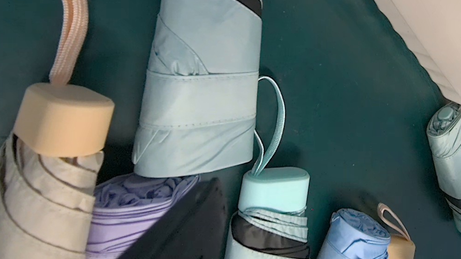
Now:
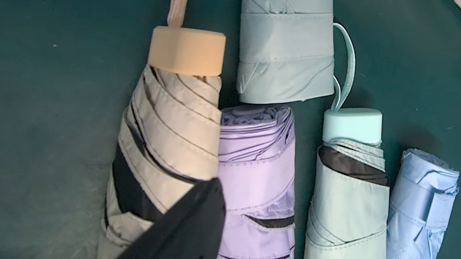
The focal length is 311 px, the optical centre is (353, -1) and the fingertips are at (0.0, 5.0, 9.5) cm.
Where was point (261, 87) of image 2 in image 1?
[158, 158]
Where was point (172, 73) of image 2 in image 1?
[34, 152]
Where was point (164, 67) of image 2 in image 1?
[27, 141]
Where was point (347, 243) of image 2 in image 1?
out of view
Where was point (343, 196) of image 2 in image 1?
out of view
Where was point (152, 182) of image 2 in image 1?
out of view
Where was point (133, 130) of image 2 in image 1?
out of view
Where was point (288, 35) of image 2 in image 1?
[199, 98]
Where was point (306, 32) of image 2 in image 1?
[222, 94]
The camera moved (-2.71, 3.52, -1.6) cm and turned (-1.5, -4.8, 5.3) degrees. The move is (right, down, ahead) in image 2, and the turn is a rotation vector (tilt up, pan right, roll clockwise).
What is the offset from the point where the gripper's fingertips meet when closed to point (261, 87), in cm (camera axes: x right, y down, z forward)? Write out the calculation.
Same point in image 1: (158, 158)
Lens distortion: small
Corrected for the turn = (158, 158) rotated by (1.5, 4.8, -5.3) degrees = (209, 156)
Parallax in y = 156 - 87 = 69 px
Pixels from centre = 156 - (-1) = 157 px
Depth = (focal length * move down - pixels from centre * move ahead) / parallax = (311 * 3.52 - 157 * (-1.6)) / 69 = (1094.72 - (-251.2)) / 69 = 1345.92 / 69 = 19.5 cm
Right of the camera ≈ -5.7 cm
Down from the camera ≈ 5.1 cm
From the fingertips = (right, down, depth) - fingertips = (-5.7, 5.1, 19.5) - (0.0, 5.0, 9.5) = (-5.7, 0.1, 10.0) cm
Would the fingertips close on that exact spot? no
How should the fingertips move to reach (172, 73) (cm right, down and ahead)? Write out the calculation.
Same point in image 1: (34, 152)
Lens distortion: small
Corrected for the turn = (34, 152) rotated by (1.5, 4.8, -5.3) degrees = (100, 156)
Parallax in y = 156 - 73 = 83 px
Pixels from centre = 156 - (-1) = 157 px
Depth = (focal length * move down - pixels from centre * move ahead) / parallax = (311 * 3.52 - 157 * (-1.6)) / 83 = (1094.72 - (-251.2)) / 83 = 1345.92 / 83 = 16.2 cm
Right of the camera ≈ -9.4 cm
Down from the camera ≈ 3.6 cm
From the fingertips = (right, down, depth) - fingertips = (-9.4, 3.6, 16.2) - (0.0, 5.0, 9.5) = (-9.4, -1.4, 6.7) cm
Would the fingertips close on that exact spot? no
